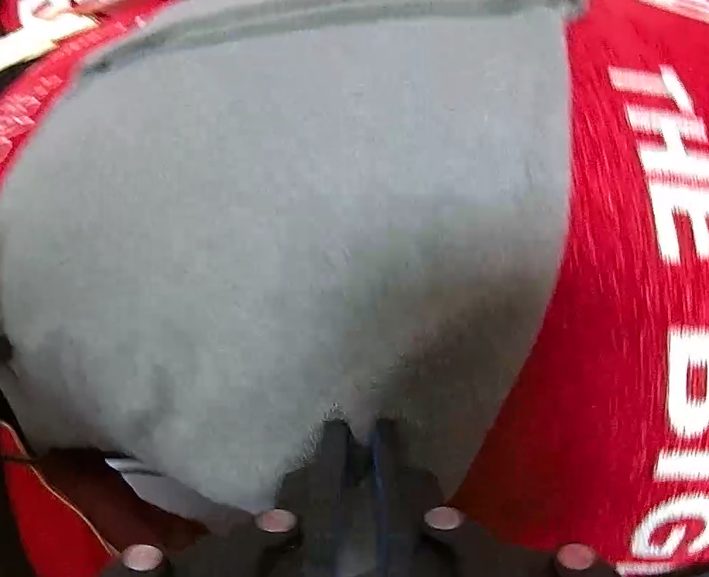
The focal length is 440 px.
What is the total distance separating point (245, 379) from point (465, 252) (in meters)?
0.092

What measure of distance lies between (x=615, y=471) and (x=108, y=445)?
0.251 metres

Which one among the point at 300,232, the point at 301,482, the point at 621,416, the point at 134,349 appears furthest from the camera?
the point at 134,349

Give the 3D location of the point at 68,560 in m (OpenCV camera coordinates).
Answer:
(-0.207, 0.188, 0.215)

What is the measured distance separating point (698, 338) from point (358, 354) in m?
0.120

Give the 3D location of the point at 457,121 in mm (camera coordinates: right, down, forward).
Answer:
(41, -68, 164)

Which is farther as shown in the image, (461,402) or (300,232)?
(300,232)

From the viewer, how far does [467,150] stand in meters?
0.156

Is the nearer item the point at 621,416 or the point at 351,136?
the point at 621,416

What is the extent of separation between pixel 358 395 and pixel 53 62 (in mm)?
690

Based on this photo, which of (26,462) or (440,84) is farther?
(26,462)

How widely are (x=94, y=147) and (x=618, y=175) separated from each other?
0.297 metres

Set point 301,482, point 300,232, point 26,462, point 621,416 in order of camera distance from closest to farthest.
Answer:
point 301,482 < point 621,416 < point 300,232 < point 26,462

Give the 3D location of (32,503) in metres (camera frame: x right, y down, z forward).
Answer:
(-0.249, 0.157, 0.234)

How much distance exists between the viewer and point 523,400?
0.422 ft

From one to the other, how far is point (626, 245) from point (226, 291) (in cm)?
15.1

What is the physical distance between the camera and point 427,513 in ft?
0.256

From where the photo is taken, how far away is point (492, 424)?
5.13 inches

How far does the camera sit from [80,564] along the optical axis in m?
0.216

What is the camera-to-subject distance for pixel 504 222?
0.469 ft

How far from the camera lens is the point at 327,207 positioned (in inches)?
6.44

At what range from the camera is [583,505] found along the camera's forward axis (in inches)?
4.66

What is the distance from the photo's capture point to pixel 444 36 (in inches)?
7.73
